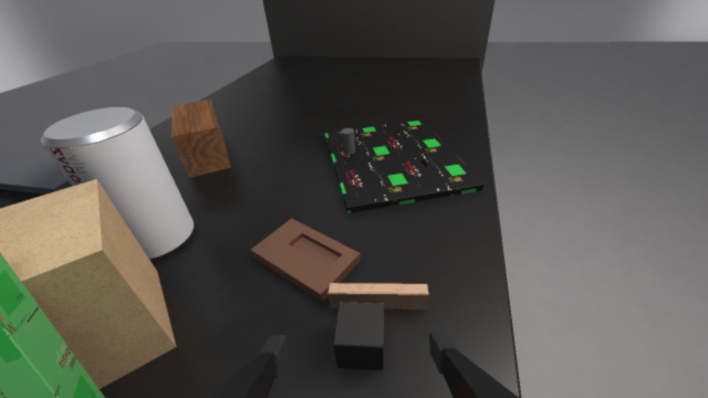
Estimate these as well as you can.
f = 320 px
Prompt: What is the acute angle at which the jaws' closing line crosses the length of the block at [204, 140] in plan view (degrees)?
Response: 67

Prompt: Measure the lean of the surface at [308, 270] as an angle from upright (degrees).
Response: 90

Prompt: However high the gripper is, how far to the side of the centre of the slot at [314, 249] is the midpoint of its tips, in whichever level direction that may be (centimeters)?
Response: 12.9

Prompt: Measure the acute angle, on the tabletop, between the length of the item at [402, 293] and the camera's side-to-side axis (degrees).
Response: 3

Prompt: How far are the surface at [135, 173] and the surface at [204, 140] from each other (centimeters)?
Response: 14.7

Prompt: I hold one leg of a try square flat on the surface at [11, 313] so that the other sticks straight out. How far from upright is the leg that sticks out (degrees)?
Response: 90

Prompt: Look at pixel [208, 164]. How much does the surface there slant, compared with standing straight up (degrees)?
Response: 0

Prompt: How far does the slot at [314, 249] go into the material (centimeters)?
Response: 0.5

